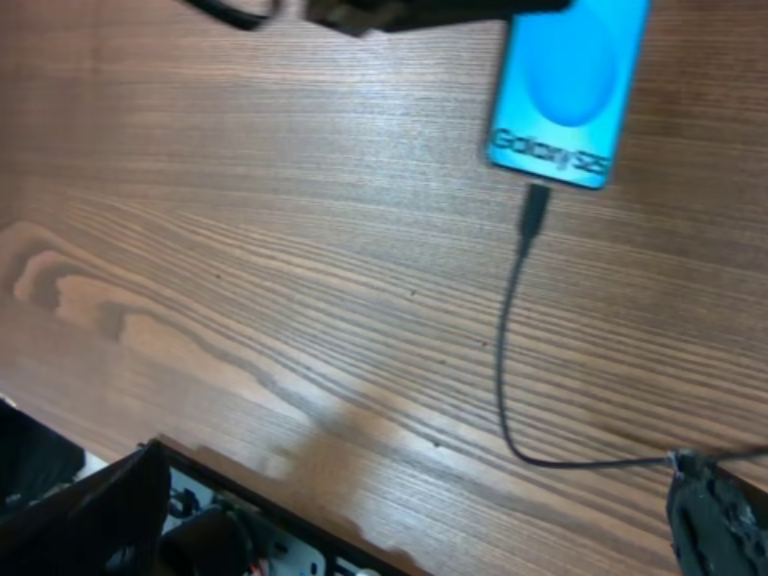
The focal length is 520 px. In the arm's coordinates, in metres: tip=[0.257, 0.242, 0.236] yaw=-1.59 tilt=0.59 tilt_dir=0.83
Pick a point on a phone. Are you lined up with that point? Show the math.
Phone: pixel (573, 47)
Going straight down, the gripper lands at: (604, 324)
Offset right in the picture ~ -0.001 m
Offset up in the picture ~ 0.129 m
Picture right, in the arm's axes = (cos(yaw), sin(yaw)) = (cos(-1.59), sin(-1.59)) = (-0.019, -1.000)
Picture up, in the arm's axes = (-sin(yaw), cos(yaw)) = (1.000, -0.019)
Move = offset right * picture right + offset up * picture up = -0.001 * (-0.019, -1.000) + 0.129 * (1.000, -0.019) = (0.129, -0.001) m
Target = tip + move = (0.257, 0.242) + (0.129, -0.001) = (0.386, 0.241) m
Length of the move = sqrt(0.129**2 + (-0.001)**2) = 0.129 m
Lined up (within 0.02 m)? 0.129 >= 0.02, so no
